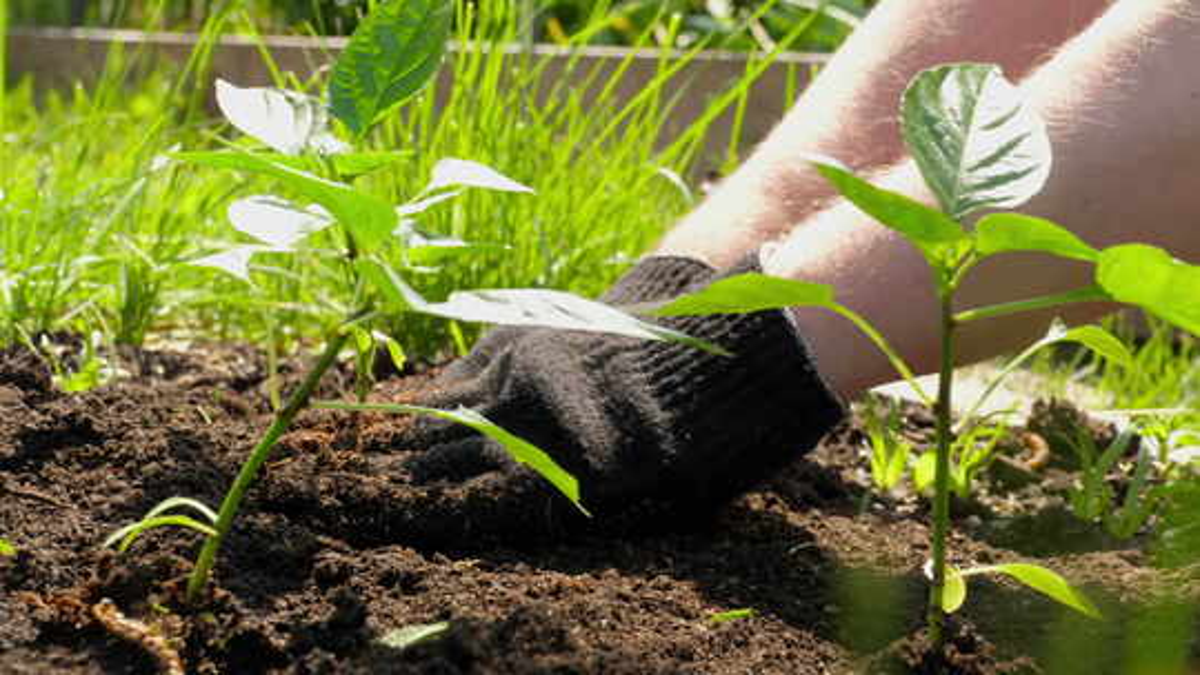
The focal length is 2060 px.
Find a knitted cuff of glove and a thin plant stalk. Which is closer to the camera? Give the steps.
Knitted cuff of glove: at (741, 394), depth ≈ 93.7 cm
Thin plant stalk: at (943, 471), depth ≈ 70.8 cm
Depths: 70.8 < 93.7
Closer to the camera: thin plant stalk
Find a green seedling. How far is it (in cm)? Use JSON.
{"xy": [1103, 494], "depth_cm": 101.8}
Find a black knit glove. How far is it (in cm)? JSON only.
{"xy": [612, 422], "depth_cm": 93.4}
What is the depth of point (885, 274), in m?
0.964
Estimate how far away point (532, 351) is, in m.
0.971
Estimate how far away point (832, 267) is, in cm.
98.0
